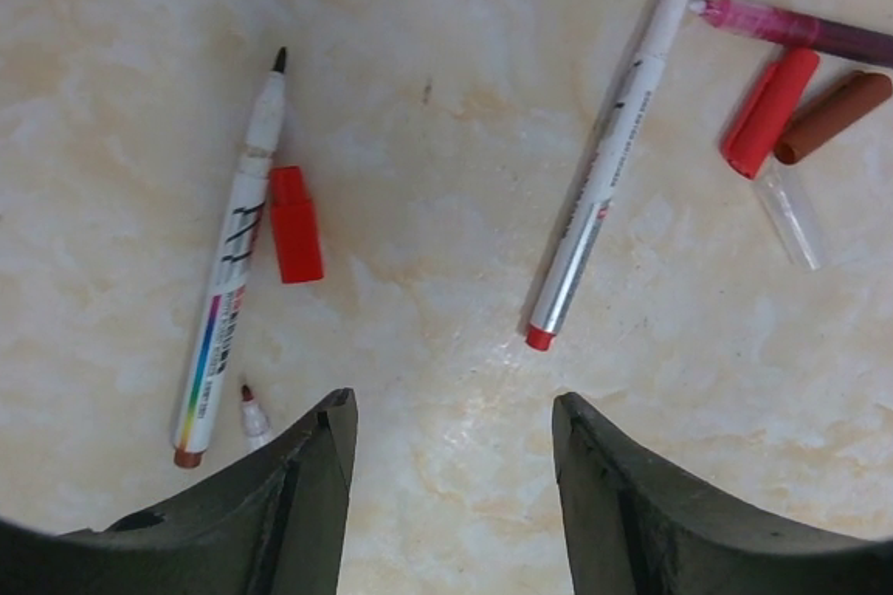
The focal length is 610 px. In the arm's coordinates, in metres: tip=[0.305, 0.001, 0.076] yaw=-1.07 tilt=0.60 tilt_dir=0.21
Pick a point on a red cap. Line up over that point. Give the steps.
Red cap: pixel (296, 225)
Going straight down, the gripper lands at: (422, 333)
Error right in the image ≈ -0.038 m
Error up in the image ≈ 0.040 m
Image right, in the arm's axes = (cos(yaw), sin(yaw)) = (cos(-1.07), sin(-1.07)) = (0.480, -0.877)
Image up, in the arm's axes = (-sin(yaw), cos(yaw)) = (0.877, 0.480)
Move = error right · image right + error up · image up = -0.038 · (0.480, -0.877) + 0.040 · (0.877, 0.480) = (0.017, 0.053) m
Target = tip + move = (0.305, 0.001) + (0.017, 0.053) = (0.322, 0.054) m
Length of the move = √(0.017² + 0.053²) = 0.056 m
Already lined up (within 0.02 m)? 0.056 ≥ 0.02, so no
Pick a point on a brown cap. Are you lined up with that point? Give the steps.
Brown cap: pixel (833, 116)
Going straight down, the gripper lands at: (422, 333)
Error right in the image ≈ 0.137 m
Error up in the image ≈ 0.071 m
Image right, in the arm's axes = (cos(yaw), sin(yaw)) = (cos(-1.07), sin(-1.07)) = (0.480, -0.877)
Image up, in the arm's axes = (-sin(yaw), cos(yaw)) = (0.877, 0.480)
Move = error right · image right + error up · image up = 0.137 · (0.480, -0.877) + 0.071 · (0.877, 0.480) = (0.128, -0.086) m
Target = tip + move = (0.305, 0.001) + (0.128, -0.086) = (0.433, -0.085) m
Length of the move = √(0.128² + (-0.086)²) = 0.154 m
Lined up (within 0.02 m)? 0.154 ≥ 0.02, so no
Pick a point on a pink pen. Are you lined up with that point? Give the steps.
Pink pen: pixel (833, 28)
Going straight down, the gripper lands at: (422, 333)
Error right in the image ≈ 0.133 m
Error up in the image ≈ 0.098 m
Image right, in the arm's axes = (cos(yaw), sin(yaw)) = (cos(-1.07), sin(-1.07)) = (0.480, -0.877)
Image up, in the arm's axes = (-sin(yaw), cos(yaw)) = (0.877, 0.480)
Move = error right · image right + error up · image up = 0.133 · (0.480, -0.877) + 0.098 · (0.877, 0.480) = (0.150, -0.070) m
Target = tip + move = (0.305, 0.001) + (0.150, -0.070) = (0.455, -0.069) m
Length of the move = √(0.150² + (-0.070)²) = 0.166 m
Lined up (within 0.02 m)? 0.166 ≥ 0.02, so no
